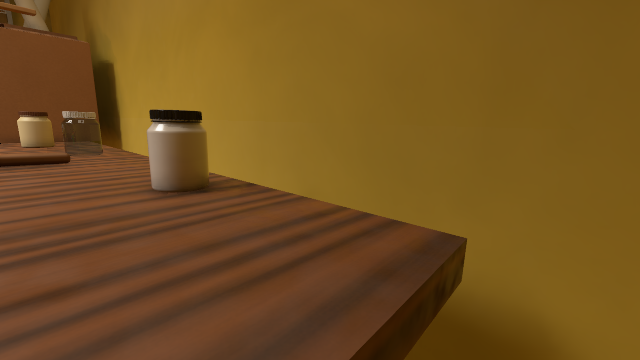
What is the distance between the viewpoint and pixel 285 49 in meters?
0.64

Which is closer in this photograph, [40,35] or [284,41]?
[284,41]

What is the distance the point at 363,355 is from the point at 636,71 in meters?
0.40

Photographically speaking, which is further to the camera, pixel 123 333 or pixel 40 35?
pixel 40 35

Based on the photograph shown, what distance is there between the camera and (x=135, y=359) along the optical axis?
0.14m

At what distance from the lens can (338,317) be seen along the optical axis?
0.17 m

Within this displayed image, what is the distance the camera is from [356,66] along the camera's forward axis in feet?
1.72

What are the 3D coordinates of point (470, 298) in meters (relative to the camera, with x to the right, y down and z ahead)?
(0.234, 0.184, 0.445)

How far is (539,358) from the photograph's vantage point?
39.5 cm

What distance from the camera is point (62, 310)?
0.17m

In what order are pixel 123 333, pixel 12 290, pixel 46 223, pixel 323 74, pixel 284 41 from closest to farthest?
pixel 123 333, pixel 12 290, pixel 46 223, pixel 323 74, pixel 284 41

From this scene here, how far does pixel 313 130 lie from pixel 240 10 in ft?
1.27

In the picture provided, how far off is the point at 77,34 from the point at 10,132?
1.00 m

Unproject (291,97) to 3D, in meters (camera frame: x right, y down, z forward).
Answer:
(-0.064, -0.185, 0.643)

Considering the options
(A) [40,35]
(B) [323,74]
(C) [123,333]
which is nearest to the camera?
(C) [123,333]

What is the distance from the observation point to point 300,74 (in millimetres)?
616

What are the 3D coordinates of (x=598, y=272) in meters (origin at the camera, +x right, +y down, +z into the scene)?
(0.334, 0.111, 0.343)

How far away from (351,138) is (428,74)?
17.4cm

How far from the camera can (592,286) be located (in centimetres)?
34.8

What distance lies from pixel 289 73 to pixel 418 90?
30.4 centimetres

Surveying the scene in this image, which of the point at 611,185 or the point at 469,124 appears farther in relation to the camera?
the point at 469,124

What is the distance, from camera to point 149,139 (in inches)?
17.57

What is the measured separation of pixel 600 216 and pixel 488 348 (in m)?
0.25
